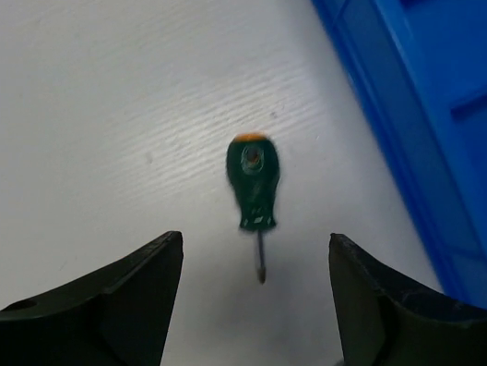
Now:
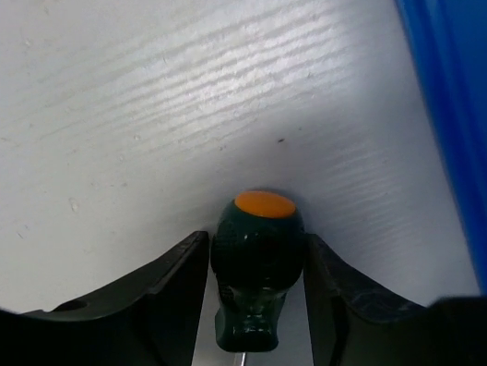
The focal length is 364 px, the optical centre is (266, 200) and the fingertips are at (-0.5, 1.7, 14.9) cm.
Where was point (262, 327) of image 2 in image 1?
[264, 215]
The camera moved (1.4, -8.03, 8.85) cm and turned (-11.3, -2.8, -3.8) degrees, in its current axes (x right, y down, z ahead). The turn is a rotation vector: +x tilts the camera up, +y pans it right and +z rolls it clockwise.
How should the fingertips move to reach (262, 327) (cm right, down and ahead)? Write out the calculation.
Same point in image 1: (264, 215)
Lens distortion: small
With the camera's turn undone = (264, 215) rotated by (11.3, 2.8, 3.8) degrees = (283, 143)
Disparity in y = 143 - 327 = -184 px
Pixels from centre = 143 - 200 = -57 px
Depth = (focal length * move down - pixels from centre * move ahead) / disparity = (364 * (-8.03) - (-57) * 8.85) / (-184) = (-2922.92 - (-504.45)) / (-184) = -2418.47 / (-184) = 13.1 cm
Right of the camera = (x - centre x) * depth / focal length = (262 - 266) * 13.1 / 364 = -0.1 cm
Down from the camera = (y - centre y) * depth / focal length = (327 - 200) * 13.1 / 364 = 4.6 cm
From the fingertips = (right, down, depth) - fingertips = (-0.1, 4.6, 13.1) - (-0.5, 1.7, 14.9) = (0.4, 2.9, -1.8) cm
Between the fingers? maybe
